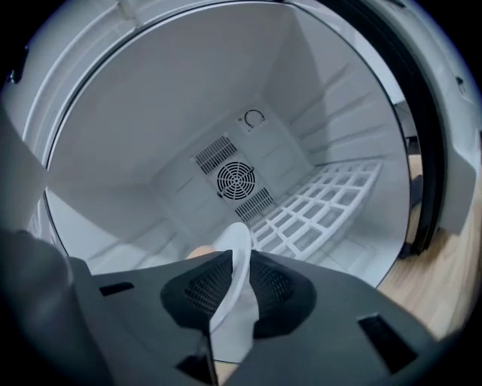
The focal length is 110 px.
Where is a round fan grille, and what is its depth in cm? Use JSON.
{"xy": [232, 182], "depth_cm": 24.4}
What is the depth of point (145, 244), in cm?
14.1
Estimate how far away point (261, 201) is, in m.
0.261
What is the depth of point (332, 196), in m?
0.129
